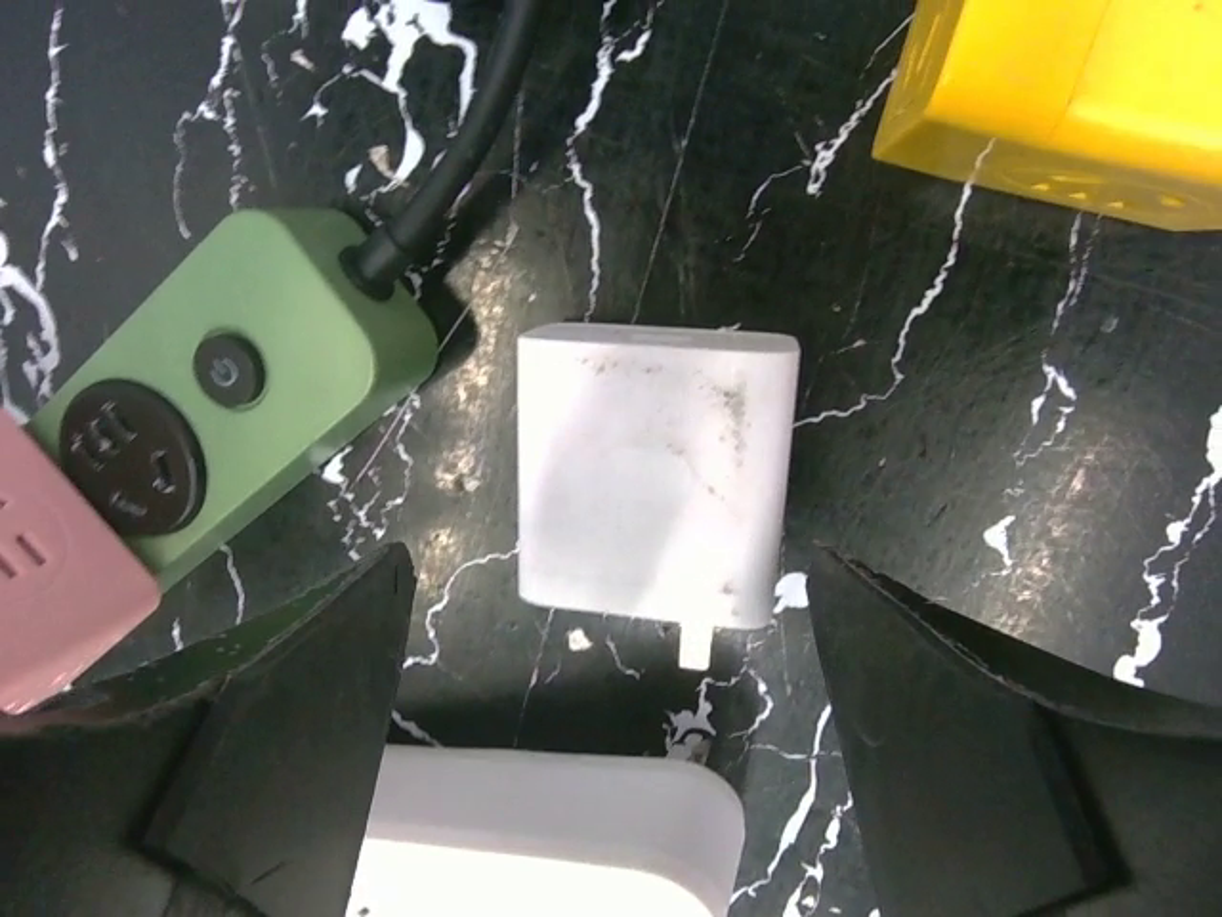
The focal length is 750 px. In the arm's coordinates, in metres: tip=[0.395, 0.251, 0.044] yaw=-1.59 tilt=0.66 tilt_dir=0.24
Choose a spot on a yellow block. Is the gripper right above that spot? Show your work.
Yellow block: at (1093, 96)
Where the gripper would land: (610, 563)
Error right in the picture ≈ 0.067 m
Error up in the picture ≈ 0.075 m
Picture right, in the arm's axes = (cos(yaw), sin(yaw)) = (cos(-1.59), sin(-1.59)) = (-0.019, -1.000)
Picture up, in the arm's axes = (-sin(yaw), cos(yaw)) = (1.000, -0.019)
Move = error right · picture right + error up · picture up = 0.067 · (-0.019, -1.000) + 0.075 · (1.000, -0.019) = (0.074, -0.068) m
New position = tip + move = (0.395, 0.251) + (0.074, -0.068) = (0.469, 0.183) m
Distance to move = √(0.074² + (-0.068)²) = 0.100 m
Lined up (within 0.02 m)? 0.100 ≥ 0.02, so no
